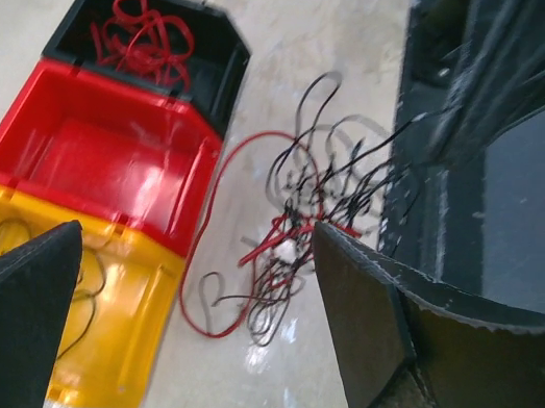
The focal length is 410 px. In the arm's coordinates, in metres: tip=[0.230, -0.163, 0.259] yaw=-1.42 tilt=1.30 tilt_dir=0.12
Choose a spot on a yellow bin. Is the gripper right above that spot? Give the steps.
Yellow bin: at (105, 358)
Spot straight below the gripper: (176, 313)
Gap right in the image ≈ -0.058 m
Gap up in the image ≈ -0.038 m
Image right, in the arm's axes = (cos(yaw), sin(yaw)) = (cos(-1.42), sin(-1.42)) = (0.150, -0.989)
Image up, in the arm's axes = (-sin(yaw), cos(yaw)) = (0.989, 0.150)
Move = gap right × image right + gap up × image up = -0.058 × (0.150, -0.989) + (-0.038) × (0.989, 0.150) = (-0.046, 0.052) m
Goal = tip + move = (0.230, -0.163) + (-0.046, 0.052) = (0.184, -0.111) m
Length of the move = √((-0.046)² + 0.052²) = 0.069 m
Lined up (within 0.02 m)? 0.069 ≥ 0.02, so no
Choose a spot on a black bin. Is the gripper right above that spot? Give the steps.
Black bin: at (219, 64)
Spot straight below the gripper: (176, 313)
Gap right in the image ≈ 0.037 m
Gap up in the image ≈ 0.271 m
Image right, in the arm's axes = (cos(yaw), sin(yaw)) = (cos(-1.42), sin(-1.42)) = (0.150, -0.989)
Image up, in the arm's axes = (-sin(yaw), cos(yaw)) = (0.989, 0.150)
Move = gap right × image right + gap up × image up = 0.037 × (0.150, -0.989) + 0.271 × (0.989, 0.150) = (0.274, 0.004) m
Goal = tip + move = (0.230, -0.163) + (0.274, 0.004) = (0.504, -0.159) m
Length of the move = √(0.274² + 0.004²) = 0.274 m
Lined up (within 0.02 m)? 0.274 ≥ 0.02, so no
